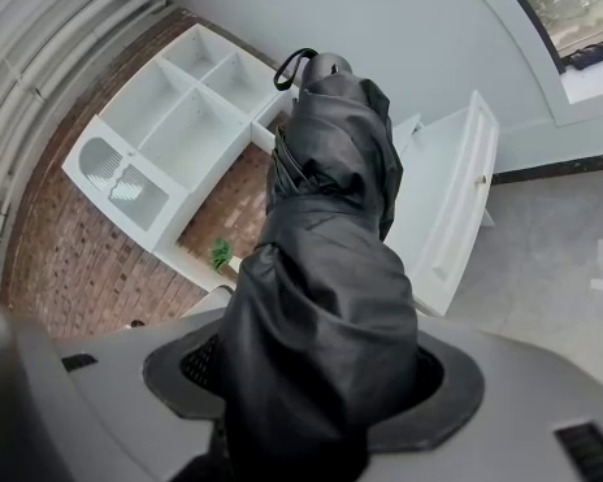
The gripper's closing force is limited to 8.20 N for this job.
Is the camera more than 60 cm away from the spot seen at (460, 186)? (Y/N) N
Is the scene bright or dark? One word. Bright
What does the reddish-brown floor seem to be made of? It seems to be made of brick, or something patterned like brick.
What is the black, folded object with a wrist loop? It looks like a folded umbrella.
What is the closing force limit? The closing force limit is 8.20 N.
